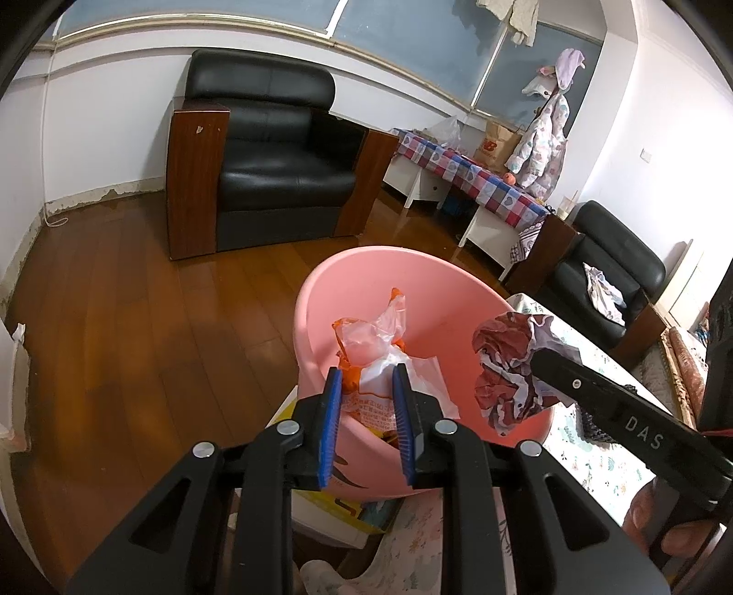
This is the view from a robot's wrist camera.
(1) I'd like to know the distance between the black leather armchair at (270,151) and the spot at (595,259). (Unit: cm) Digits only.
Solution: 192.3
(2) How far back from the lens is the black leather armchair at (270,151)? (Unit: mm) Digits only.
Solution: 996
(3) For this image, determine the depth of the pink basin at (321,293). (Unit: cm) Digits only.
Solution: 21.6
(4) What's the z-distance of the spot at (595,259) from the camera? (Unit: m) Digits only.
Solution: 1.364
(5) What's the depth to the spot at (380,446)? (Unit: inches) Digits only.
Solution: 4.9
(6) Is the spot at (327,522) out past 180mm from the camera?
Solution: yes
